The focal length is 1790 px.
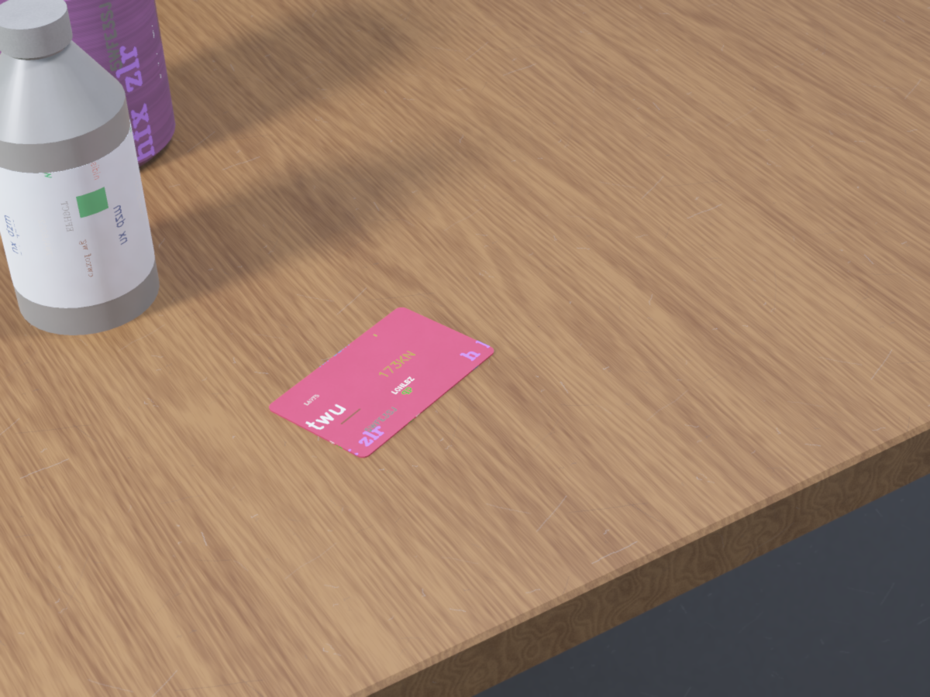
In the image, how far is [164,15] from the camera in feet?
3.337

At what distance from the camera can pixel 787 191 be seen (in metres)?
0.849

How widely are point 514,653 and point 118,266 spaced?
253mm

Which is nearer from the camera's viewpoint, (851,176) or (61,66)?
(61,66)

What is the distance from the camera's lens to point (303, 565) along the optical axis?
66.6cm

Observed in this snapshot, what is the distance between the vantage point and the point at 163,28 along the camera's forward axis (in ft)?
3.297

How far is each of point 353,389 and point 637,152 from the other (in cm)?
22.1

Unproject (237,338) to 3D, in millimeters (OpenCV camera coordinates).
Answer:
(-99, -5, 777)

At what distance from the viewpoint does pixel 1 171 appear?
2.420ft

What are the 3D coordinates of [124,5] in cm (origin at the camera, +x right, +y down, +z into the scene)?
(-15.9, -16.0, 83.4)

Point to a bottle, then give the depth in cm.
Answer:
(68,180), 73.5 cm

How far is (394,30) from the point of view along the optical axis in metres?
0.991

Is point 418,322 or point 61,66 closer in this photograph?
point 61,66

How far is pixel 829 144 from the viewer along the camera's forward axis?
2.888ft

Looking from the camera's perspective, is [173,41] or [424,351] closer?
[424,351]

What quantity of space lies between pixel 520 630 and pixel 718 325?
191 mm

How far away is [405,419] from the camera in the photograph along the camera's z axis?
72.8 centimetres

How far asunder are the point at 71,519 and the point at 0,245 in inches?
7.89
